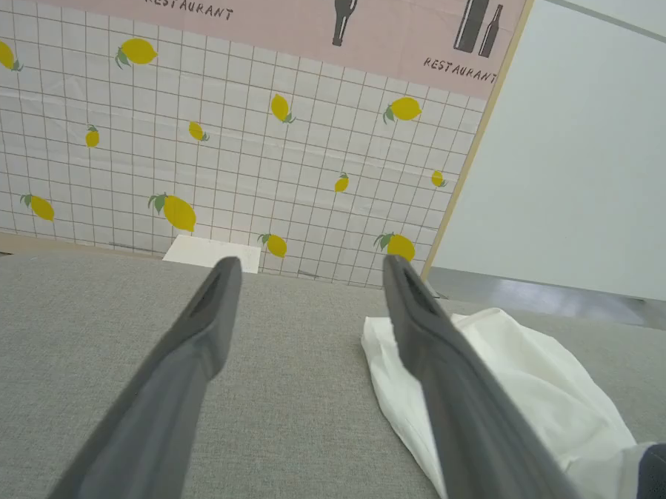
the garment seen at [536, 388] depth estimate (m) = 0.325
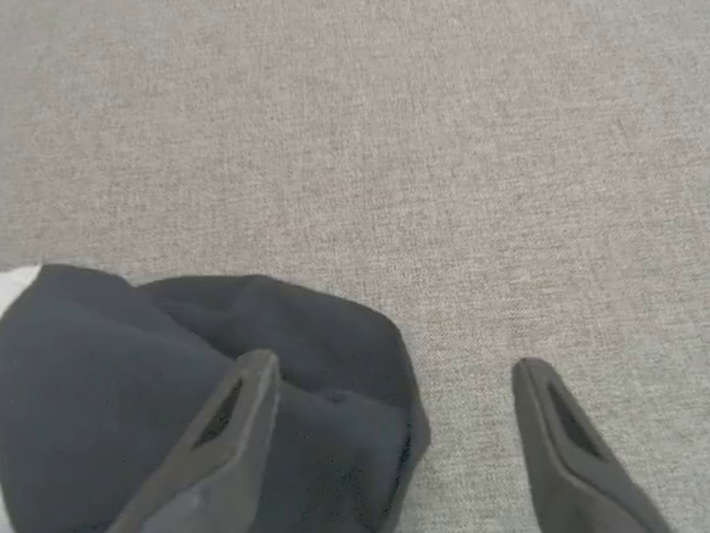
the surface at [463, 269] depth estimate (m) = 0.186
